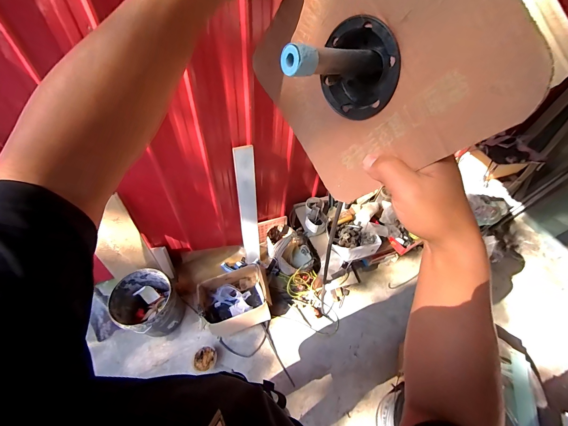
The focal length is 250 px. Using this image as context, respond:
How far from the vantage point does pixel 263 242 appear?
191.6 centimetres

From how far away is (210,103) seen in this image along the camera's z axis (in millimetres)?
1097

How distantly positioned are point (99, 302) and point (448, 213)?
1817mm

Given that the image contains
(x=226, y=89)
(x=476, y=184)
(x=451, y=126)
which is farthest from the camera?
(x=476, y=184)

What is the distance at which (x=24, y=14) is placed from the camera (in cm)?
70.5

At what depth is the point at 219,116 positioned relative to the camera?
3.736 ft

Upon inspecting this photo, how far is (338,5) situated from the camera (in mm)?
238

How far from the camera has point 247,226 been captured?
161.0cm

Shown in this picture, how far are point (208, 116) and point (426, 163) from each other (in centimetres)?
109.8

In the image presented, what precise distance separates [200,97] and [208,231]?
925 millimetres

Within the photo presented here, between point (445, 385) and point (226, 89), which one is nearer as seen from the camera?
point (445, 385)

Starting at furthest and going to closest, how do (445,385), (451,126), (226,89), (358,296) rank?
(358,296) → (226,89) → (445,385) → (451,126)

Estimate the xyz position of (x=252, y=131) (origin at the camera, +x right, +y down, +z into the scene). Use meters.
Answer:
(-0.148, -0.391, 1.208)

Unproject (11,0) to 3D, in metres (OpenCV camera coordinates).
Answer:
(-0.731, -0.568, 0.679)

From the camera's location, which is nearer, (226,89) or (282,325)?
(226,89)

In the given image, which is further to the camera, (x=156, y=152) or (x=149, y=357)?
(x=149, y=357)

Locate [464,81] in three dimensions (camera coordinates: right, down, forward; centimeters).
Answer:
(13.6, -9.9, 19.0)

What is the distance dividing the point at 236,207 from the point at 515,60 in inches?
60.93

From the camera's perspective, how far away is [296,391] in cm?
147.4

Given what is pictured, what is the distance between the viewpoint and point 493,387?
0.272m

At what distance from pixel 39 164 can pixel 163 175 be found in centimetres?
112.9

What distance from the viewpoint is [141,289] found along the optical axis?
151.4 cm

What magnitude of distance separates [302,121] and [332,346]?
1633 mm
